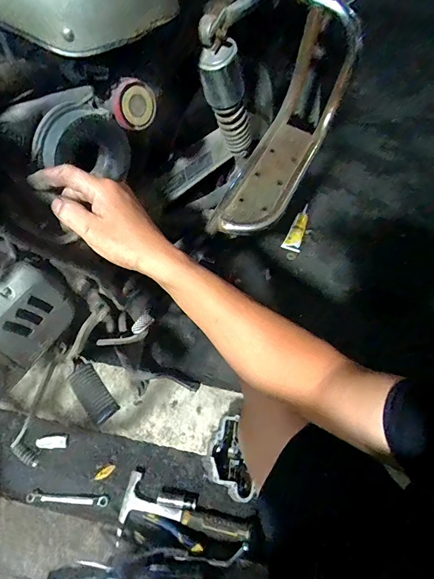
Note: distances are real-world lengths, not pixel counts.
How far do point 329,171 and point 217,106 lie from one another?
72.9 cm

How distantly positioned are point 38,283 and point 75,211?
0.557ft

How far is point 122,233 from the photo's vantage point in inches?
13.40

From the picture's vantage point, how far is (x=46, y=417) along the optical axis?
802 mm

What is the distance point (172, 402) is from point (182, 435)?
3.07 inches

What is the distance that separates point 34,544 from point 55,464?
0.457ft

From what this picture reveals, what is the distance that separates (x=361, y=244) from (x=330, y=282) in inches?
6.14

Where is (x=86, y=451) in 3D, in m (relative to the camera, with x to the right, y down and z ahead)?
(-0.281, 0.348, 0.767)

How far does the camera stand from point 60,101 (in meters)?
0.379

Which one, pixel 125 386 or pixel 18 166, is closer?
pixel 18 166

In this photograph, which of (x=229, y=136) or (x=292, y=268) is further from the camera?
(x=292, y=268)

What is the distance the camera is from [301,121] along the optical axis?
101.5cm

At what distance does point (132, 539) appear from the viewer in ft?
2.221

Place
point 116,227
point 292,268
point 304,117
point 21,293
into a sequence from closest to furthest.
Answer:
point 116,227 → point 21,293 → point 304,117 → point 292,268

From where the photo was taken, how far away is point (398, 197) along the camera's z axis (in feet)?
4.186

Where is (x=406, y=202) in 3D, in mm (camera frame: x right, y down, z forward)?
(674, -310, 1269)

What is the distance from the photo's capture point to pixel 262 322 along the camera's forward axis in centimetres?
38.4

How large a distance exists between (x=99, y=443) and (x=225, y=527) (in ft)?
1.026

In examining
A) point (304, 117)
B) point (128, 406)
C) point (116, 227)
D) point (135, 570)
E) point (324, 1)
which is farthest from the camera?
point (304, 117)

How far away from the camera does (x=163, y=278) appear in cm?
36.2

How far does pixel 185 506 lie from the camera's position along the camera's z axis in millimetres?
710

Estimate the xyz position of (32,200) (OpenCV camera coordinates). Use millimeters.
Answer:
(-195, -95, 378)

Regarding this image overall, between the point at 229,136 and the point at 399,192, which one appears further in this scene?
the point at 399,192
